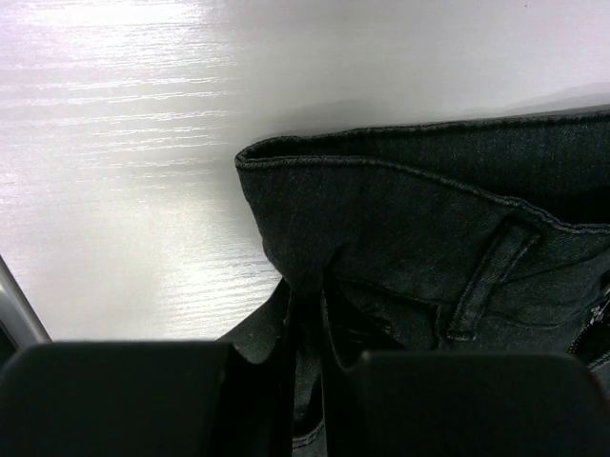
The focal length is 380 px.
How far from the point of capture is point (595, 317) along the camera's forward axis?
18.4 cm

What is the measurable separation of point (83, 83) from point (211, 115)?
36 mm

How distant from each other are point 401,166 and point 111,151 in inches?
3.69

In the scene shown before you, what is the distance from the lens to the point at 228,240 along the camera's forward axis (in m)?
0.137

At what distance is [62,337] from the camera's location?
15.1 centimetres

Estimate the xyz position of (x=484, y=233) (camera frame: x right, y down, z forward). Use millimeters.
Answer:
(70, 2, 149)

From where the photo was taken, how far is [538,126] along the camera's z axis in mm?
128

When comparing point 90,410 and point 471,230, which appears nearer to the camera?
point 90,410

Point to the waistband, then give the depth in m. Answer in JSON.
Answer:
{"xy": [400, 175], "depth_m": 0.129}

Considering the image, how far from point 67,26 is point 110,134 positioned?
0.096ft

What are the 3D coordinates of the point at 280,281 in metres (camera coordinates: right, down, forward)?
(-0.011, 0.019, 0.136)

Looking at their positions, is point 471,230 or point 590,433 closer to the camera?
point 590,433

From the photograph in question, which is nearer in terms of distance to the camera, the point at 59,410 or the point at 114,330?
the point at 59,410

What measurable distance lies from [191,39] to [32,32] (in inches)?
1.57

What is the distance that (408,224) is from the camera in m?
0.141

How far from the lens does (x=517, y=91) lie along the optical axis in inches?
4.80

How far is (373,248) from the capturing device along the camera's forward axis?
0.146 metres

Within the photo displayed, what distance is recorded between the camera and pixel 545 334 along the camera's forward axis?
0.185 m
